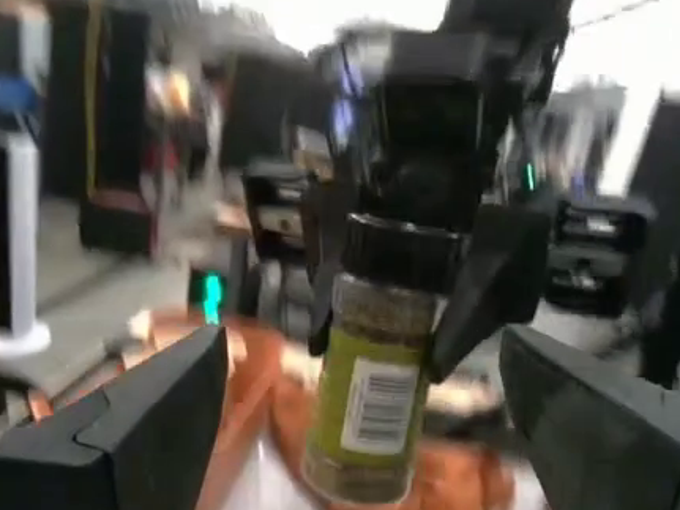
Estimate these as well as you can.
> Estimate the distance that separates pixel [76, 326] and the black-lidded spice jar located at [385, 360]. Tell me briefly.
Estimated: 2.71 m.
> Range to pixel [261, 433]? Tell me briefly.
Maybe 0.65 m.
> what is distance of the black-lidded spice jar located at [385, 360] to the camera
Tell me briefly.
Roughly 0.18 m.
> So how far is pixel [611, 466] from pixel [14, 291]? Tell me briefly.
Just about 2.58 m.
